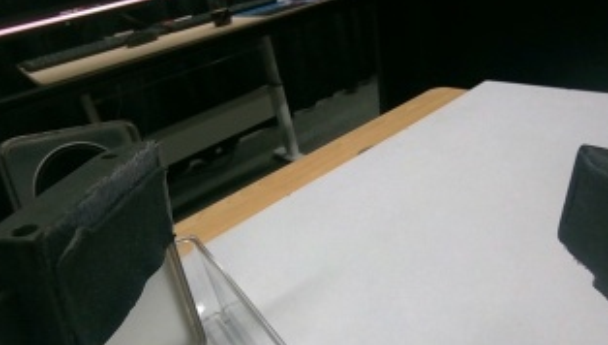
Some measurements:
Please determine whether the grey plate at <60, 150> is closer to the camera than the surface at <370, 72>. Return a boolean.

true

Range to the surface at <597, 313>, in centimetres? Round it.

Depth: 25 cm.

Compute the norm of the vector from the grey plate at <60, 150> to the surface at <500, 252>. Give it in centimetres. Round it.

Somewhere around 31 cm.

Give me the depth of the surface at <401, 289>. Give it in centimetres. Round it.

Around 31 cm.

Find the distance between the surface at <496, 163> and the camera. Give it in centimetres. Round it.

Maybe 43 cm.

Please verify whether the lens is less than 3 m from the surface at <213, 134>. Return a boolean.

true

